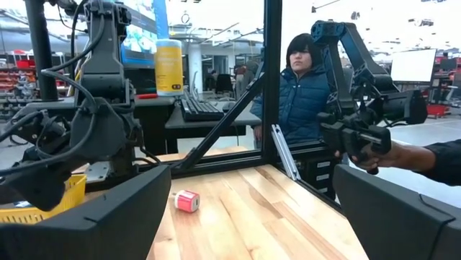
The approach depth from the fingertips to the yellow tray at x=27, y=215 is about 16.8 cm.
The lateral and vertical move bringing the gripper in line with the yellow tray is 30.0 cm to the left and 16.6 cm down.
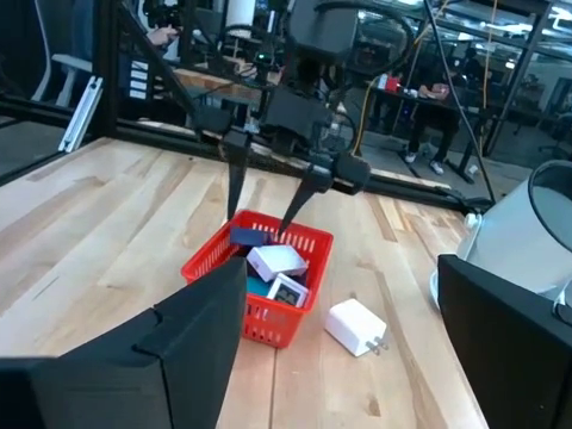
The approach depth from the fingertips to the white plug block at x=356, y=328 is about 19.5 cm.
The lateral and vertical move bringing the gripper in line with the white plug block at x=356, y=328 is 2.9 cm to the right and 16.7 cm down.
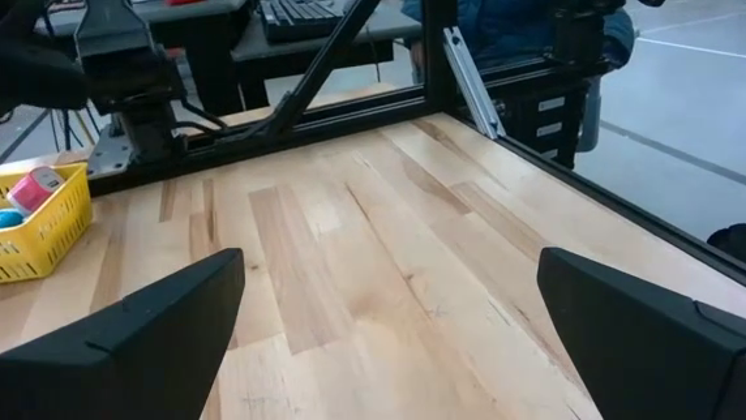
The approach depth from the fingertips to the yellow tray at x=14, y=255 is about 18.9 cm.
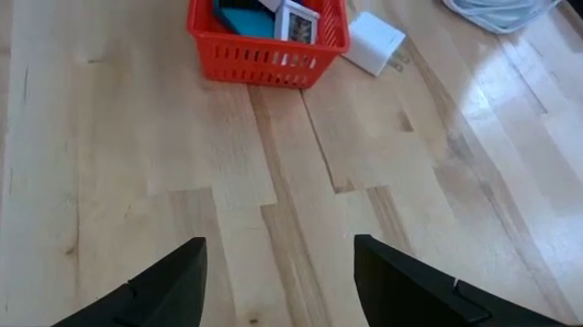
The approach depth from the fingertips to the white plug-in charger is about 23.1 cm.
